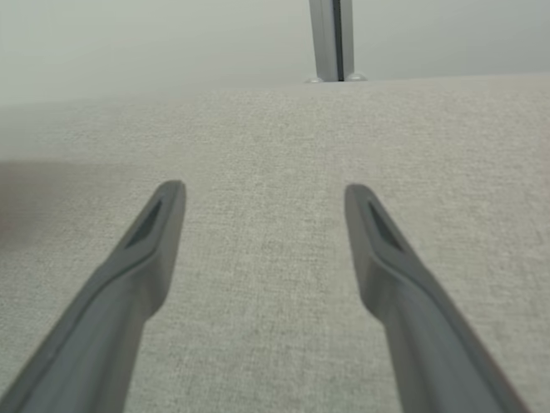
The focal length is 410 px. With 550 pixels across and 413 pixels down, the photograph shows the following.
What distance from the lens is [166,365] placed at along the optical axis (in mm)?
179

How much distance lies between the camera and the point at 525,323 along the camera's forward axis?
168 mm

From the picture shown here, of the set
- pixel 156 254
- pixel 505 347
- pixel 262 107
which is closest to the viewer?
pixel 156 254

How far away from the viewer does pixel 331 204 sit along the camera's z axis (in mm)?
236

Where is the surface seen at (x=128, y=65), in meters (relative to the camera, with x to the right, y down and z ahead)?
(-0.277, -0.267, 0.745)

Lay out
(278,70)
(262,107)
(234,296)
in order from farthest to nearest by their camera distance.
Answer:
(278,70), (262,107), (234,296)

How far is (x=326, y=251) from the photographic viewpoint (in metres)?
0.210

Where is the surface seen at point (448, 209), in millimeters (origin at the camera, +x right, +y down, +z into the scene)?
(93, 1, 219)

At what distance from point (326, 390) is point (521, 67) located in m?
0.629

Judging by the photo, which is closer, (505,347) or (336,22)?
(505,347)

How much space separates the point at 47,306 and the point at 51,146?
195 mm

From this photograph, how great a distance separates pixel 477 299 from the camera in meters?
0.178

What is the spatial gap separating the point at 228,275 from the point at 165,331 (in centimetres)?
4.0

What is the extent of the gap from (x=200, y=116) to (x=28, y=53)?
639 mm

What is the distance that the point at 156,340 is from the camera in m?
0.188

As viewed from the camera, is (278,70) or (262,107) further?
(278,70)

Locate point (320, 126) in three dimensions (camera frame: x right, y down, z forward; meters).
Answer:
(0.035, -0.062, 0.309)

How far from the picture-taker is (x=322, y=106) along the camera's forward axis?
343 mm

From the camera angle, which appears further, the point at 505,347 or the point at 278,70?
the point at 278,70

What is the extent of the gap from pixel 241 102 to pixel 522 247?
0.262 m

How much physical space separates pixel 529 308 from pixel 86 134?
356 mm

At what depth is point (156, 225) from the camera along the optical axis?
0.090m

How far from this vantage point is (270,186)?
0.257 metres
